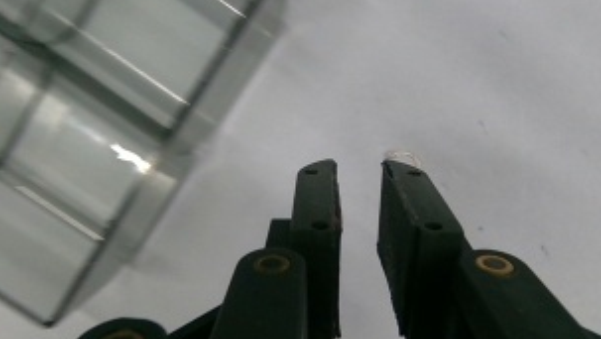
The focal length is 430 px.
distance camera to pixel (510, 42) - 15.2cm
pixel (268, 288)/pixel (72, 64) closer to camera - pixel (268, 288)
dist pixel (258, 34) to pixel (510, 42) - 9.0cm
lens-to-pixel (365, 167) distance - 16.1cm
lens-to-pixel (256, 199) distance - 16.5cm
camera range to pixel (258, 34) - 15.7cm
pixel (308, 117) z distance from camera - 16.0cm
